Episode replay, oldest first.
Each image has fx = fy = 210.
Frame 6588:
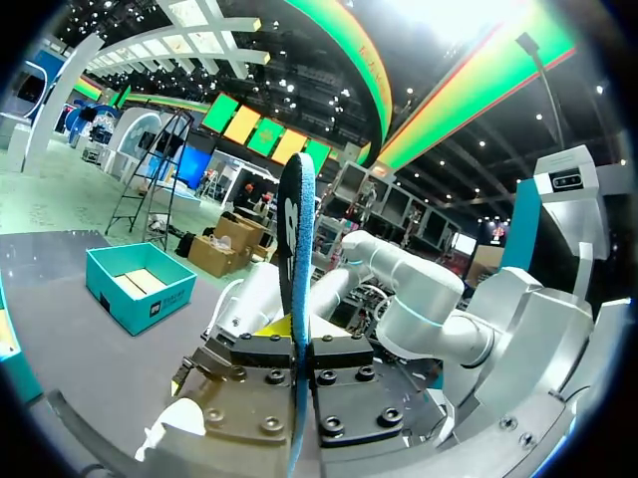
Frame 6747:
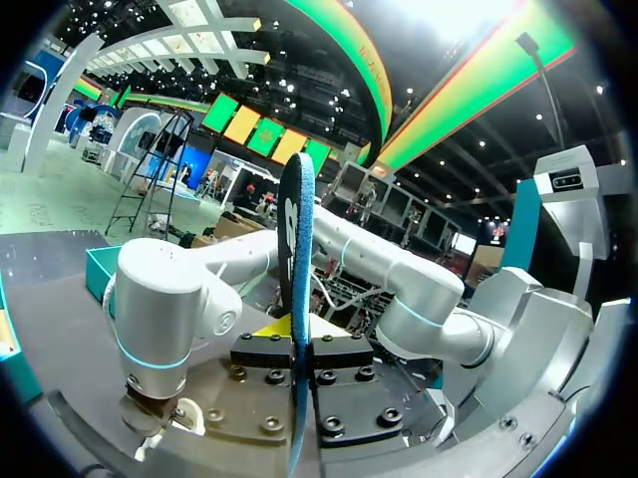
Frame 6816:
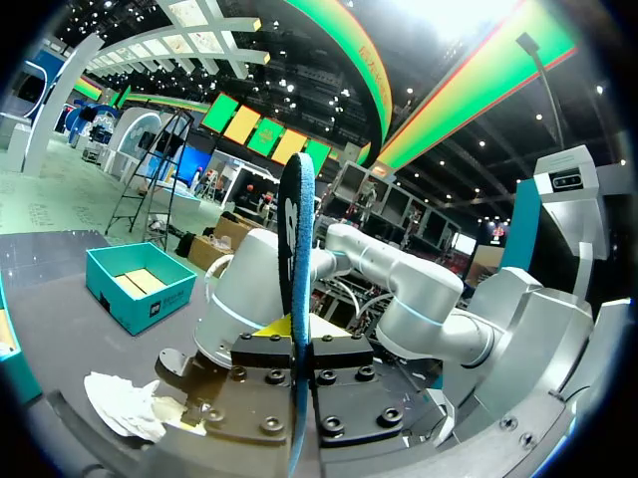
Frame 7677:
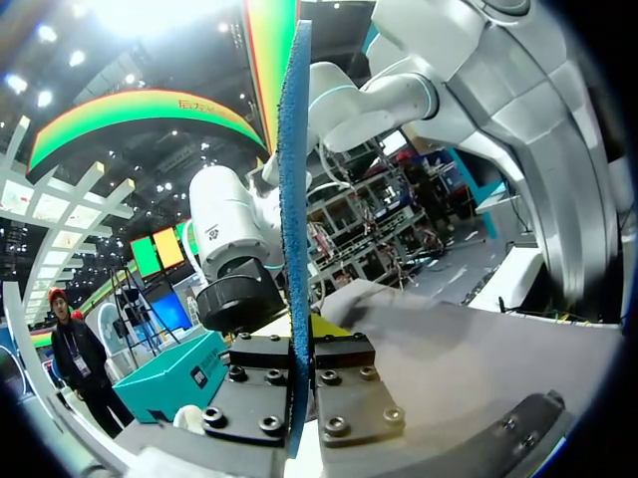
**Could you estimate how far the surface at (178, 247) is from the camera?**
approximately 5.89m

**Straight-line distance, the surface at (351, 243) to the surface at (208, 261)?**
approximately 2.31m

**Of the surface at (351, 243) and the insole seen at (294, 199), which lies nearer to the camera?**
the insole seen at (294, 199)

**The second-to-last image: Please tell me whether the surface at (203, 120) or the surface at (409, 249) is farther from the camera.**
the surface at (203, 120)

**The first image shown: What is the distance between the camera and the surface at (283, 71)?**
approximately 4.53m

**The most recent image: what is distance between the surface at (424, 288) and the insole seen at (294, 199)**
approximately 2.32m

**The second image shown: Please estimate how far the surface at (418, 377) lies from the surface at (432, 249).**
approximately 1.79m

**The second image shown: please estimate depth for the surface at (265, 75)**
approximately 4.95m

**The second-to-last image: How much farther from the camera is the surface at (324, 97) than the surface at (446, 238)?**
approximately 2.88m

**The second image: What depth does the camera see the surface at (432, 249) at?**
approximately 2.35m

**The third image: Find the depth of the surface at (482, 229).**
approximately 5.44m

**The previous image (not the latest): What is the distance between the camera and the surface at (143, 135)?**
approximately 4.13m

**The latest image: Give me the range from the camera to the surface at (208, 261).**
approximately 0.23m

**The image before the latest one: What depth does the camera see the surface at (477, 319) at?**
approximately 0.32m

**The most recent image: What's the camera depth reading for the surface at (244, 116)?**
approximately 4.91m

